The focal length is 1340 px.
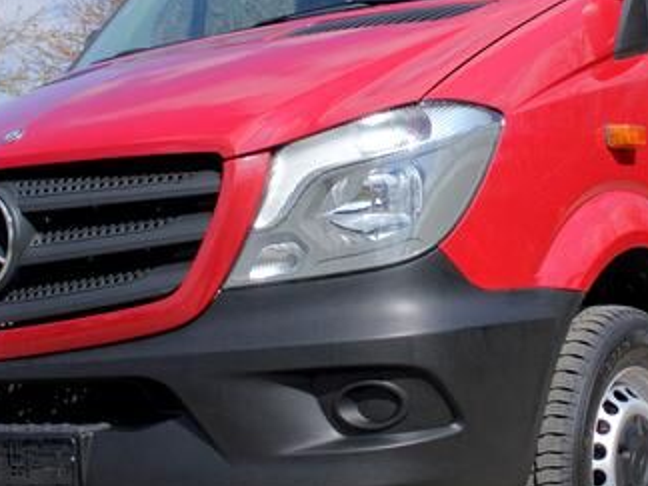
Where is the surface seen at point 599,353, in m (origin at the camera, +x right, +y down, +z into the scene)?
(0.74, 0.30, 3.58)

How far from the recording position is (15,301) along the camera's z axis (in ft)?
11.3

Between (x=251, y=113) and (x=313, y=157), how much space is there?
21 centimetres

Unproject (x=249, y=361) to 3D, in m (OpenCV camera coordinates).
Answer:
(-0.17, 0.27, 3.11)

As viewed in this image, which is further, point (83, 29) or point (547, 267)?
point (83, 29)

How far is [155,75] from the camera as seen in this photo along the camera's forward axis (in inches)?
154

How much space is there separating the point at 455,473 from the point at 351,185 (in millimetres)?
717

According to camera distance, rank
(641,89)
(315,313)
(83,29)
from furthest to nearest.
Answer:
(83,29)
(641,89)
(315,313)

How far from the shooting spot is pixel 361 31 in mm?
3795

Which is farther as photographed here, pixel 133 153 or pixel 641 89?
pixel 641 89

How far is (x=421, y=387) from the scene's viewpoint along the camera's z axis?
10.3ft

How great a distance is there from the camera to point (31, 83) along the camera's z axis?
8.90 meters

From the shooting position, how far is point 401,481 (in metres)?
3.13

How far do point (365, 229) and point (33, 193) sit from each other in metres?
0.88

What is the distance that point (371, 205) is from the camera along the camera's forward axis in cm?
318

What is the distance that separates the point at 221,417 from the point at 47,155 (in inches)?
32.5

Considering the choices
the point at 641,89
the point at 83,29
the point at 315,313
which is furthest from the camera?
the point at 83,29

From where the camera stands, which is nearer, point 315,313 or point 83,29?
point 315,313

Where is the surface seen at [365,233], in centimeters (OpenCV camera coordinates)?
(10, -2, 316)

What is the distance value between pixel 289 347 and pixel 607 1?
5.12 feet

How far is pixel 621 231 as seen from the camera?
3.71 metres

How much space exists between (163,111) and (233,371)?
74 centimetres

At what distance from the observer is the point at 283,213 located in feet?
10.4
